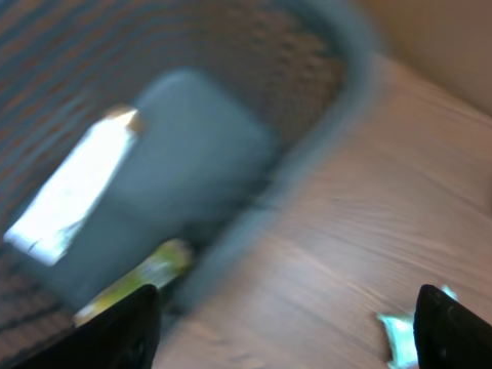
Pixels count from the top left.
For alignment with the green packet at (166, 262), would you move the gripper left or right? left
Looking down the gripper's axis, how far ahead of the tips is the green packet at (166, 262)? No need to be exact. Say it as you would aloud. twenty-four centimetres
